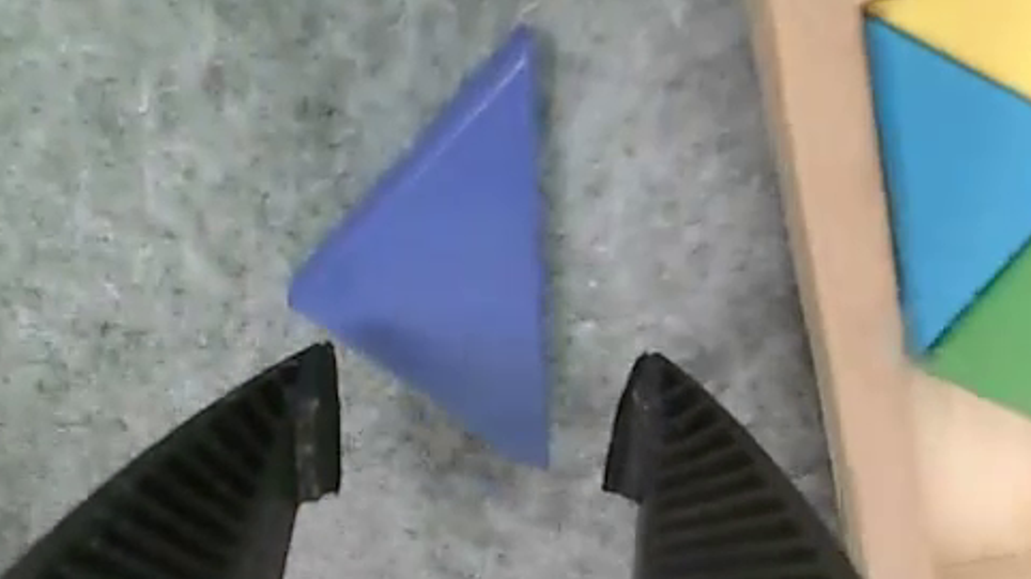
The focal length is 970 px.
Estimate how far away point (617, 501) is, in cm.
16.3
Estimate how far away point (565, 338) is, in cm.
14.8
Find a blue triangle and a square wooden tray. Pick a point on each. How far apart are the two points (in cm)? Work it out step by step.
Blue triangle: pixel (426, 280), depth ≈ 14.2 cm
Square wooden tray: pixel (959, 494), depth ≈ 15.1 cm
Difference across the image ≈ 9.0 cm
Depth difference = 15.1 - 14.2 = 0.9 cm
Straight-line distance = √(difference across the image² + depth difference²) = √(9.0² + 0.9²) = 9.0 cm
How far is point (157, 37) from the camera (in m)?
0.13
